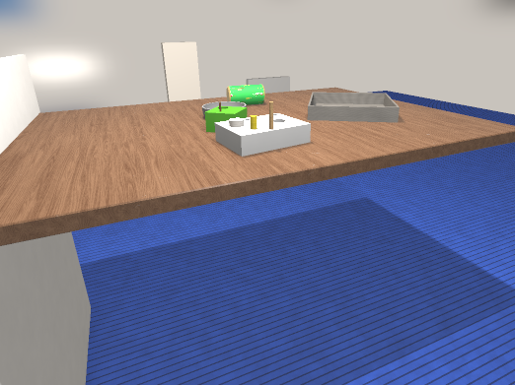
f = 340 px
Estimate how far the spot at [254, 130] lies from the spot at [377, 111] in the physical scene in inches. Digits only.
15.2
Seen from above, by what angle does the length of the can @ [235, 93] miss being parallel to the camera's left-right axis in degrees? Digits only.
13
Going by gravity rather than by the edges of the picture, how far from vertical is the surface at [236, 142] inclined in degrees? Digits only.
0
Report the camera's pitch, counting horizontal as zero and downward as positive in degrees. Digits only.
26
